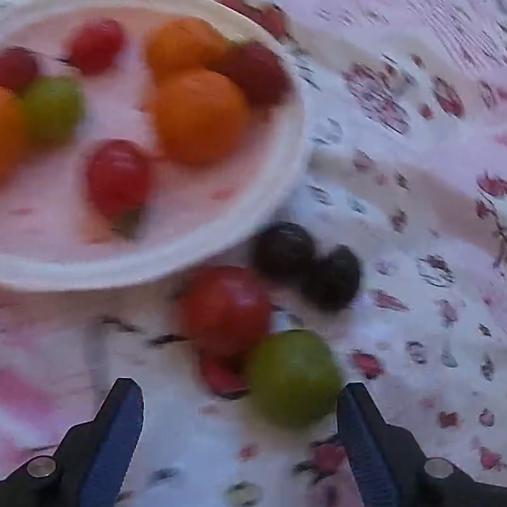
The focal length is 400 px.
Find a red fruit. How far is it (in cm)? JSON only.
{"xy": [227, 312], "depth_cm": 13.3}
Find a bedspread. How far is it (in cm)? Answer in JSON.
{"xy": [464, 84], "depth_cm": 22.6}
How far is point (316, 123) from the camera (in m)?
0.186
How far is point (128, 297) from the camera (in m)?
0.147
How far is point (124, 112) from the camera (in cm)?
18.2
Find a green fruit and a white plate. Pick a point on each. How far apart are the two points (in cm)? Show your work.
Green fruit: at (293, 378), depth ~ 12.2 cm
White plate: at (275, 175), depth ~ 15.8 cm
Offset across the image ~ 7.4 cm
Depth offset = 15.8 - 12.2 = 3.6 cm
Total distance = sqrt(offset across the image**2 + depth offset**2) = sqrt(7.4**2 + 3.6**2) = 8.2 cm
